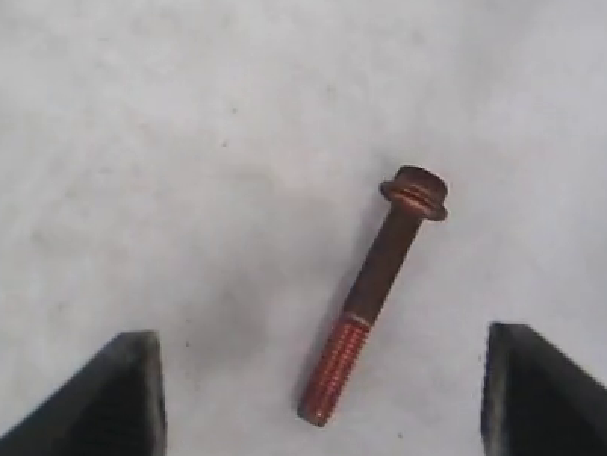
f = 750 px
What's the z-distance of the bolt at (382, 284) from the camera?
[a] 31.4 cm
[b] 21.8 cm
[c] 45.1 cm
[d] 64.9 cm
b
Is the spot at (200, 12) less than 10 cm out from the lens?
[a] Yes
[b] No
b
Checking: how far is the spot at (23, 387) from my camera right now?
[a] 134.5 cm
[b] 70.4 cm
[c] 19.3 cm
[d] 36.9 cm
c
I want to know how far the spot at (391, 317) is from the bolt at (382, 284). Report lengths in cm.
1.5 cm.
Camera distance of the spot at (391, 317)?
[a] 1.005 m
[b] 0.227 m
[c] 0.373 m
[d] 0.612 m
b
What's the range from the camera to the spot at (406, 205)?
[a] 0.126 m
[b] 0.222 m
b
